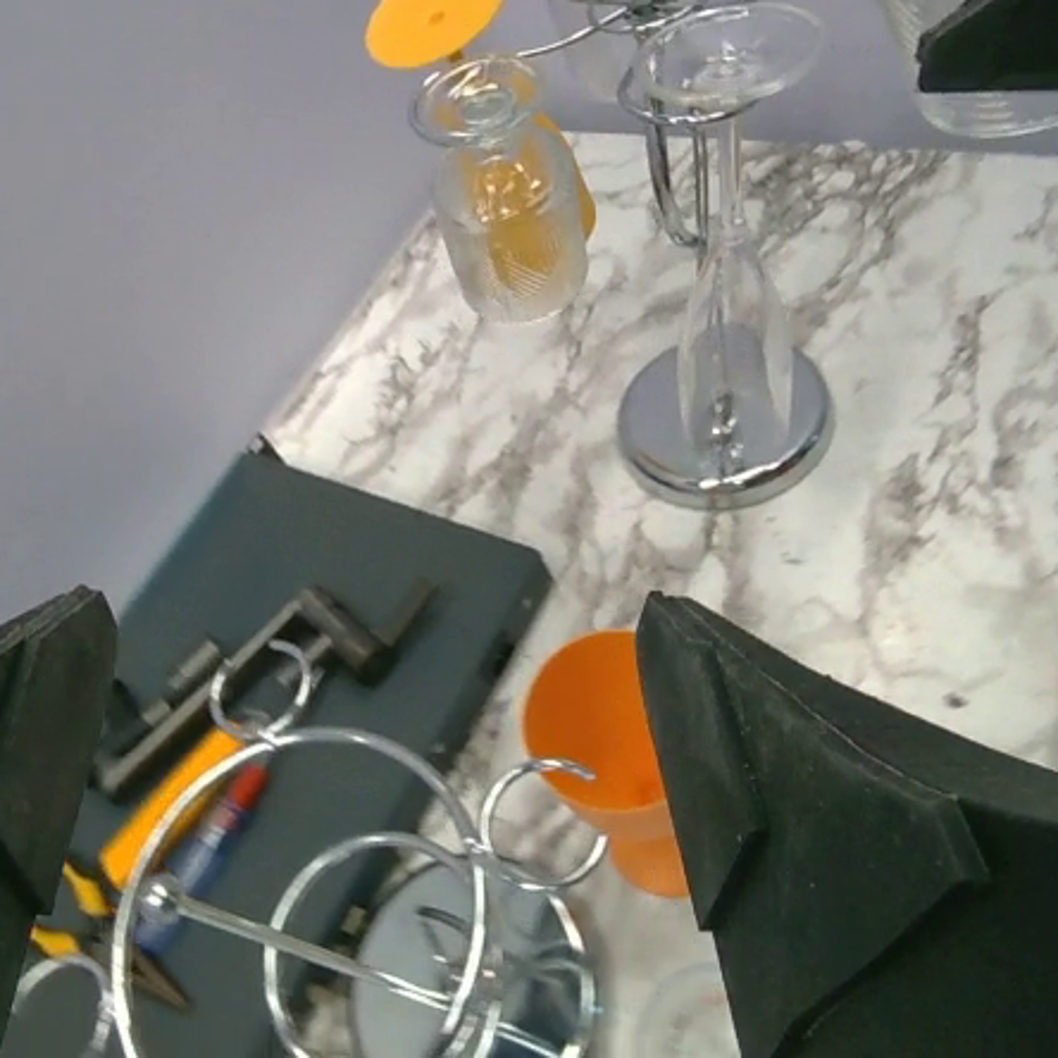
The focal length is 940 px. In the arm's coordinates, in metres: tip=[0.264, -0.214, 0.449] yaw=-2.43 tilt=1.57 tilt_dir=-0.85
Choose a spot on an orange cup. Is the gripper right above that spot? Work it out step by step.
Orange cup: at (584, 711)
Spot straight below the gripper: (723, 1053)
Gap right in the image ≈ -0.024 m
Gap up in the image ≈ 0.129 m
Image right, in the arm's axes = (cos(yaw), sin(yaw)) = (cos(-2.43), sin(-2.43)) = (-0.757, -0.653)
Image up, in the arm's axes = (-sin(yaw), cos(yaw)) = (0.653, -0.757)
Move = gap right × image right + gap up × image up = -0.024 × (-0.757, -0.653) + 0.129 × (0.653, -0.757) = (0.102, -0.082) m
Target = tip + move = (0.264, -0.214) + (0.102, -0.082) = (0.366, -0.296) m
Length of the move = √(0.102² + (-0.082)²) = 0.131 m
Lined up (within 0.02 m)? 0.131 ≥ 0.02, so no
